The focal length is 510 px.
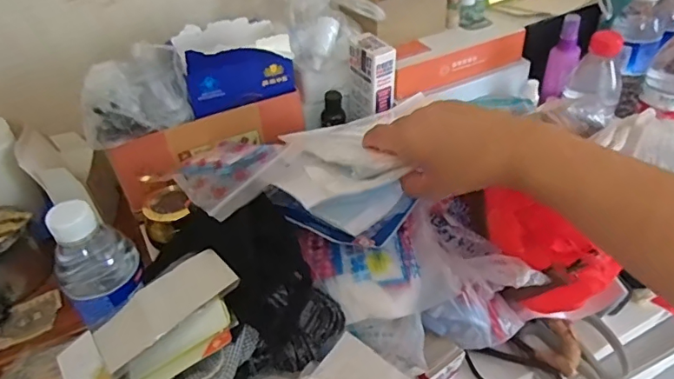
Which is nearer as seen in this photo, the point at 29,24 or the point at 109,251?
the point at 109,251

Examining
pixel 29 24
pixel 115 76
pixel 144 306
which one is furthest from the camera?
pixel 29 24

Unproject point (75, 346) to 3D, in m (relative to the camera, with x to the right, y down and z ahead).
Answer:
(-0.197, 0.118, 0.385)

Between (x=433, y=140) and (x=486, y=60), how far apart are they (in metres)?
0.29

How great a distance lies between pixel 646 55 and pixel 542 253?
0.39 metres

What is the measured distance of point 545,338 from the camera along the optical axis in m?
0.51

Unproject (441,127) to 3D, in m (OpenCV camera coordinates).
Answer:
(0.080, -0.048, 0.387)

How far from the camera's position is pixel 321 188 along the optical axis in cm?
40.9

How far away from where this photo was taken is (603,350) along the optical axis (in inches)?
19.76

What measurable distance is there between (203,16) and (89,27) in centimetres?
12.0

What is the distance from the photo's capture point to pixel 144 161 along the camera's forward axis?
51.2 centimetres

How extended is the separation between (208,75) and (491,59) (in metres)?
0.35

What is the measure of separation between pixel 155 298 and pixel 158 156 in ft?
0.55

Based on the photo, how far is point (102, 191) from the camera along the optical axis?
22.03 inches

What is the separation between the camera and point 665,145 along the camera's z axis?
478mm

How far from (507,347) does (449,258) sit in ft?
0.41

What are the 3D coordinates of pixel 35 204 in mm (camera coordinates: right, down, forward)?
(-320, 16, 543)

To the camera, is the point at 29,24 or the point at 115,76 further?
the point at 29,24

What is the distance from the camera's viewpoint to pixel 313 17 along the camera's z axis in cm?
57.9

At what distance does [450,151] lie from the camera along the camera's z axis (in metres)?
0.39

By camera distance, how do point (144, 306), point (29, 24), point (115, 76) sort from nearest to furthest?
point (144, 306)
point (115, 76)
point (29, 24)

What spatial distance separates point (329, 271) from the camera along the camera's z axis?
459 millimetres

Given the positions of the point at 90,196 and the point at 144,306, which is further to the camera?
the point at 90,196
